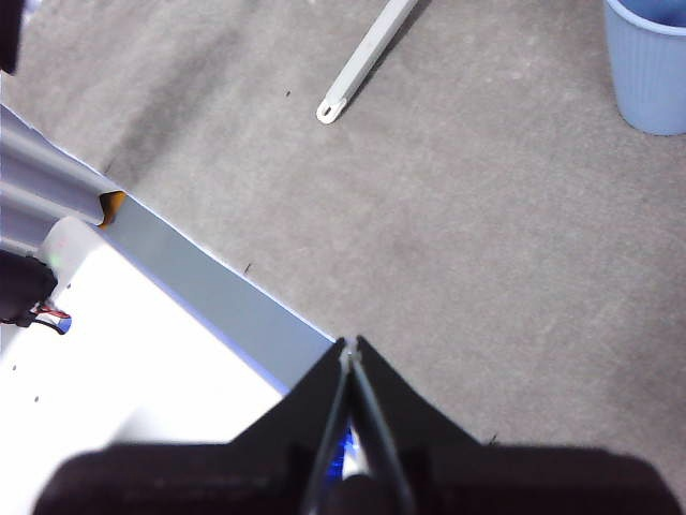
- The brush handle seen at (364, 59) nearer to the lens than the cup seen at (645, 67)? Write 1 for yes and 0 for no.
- 0
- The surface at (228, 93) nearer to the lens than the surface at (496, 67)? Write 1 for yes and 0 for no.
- 0
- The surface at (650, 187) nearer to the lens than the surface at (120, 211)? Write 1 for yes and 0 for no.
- 1
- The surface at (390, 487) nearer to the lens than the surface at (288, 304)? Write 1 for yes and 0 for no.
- 1
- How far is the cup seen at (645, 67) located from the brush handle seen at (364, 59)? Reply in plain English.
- About 20.9 centimeters apart.
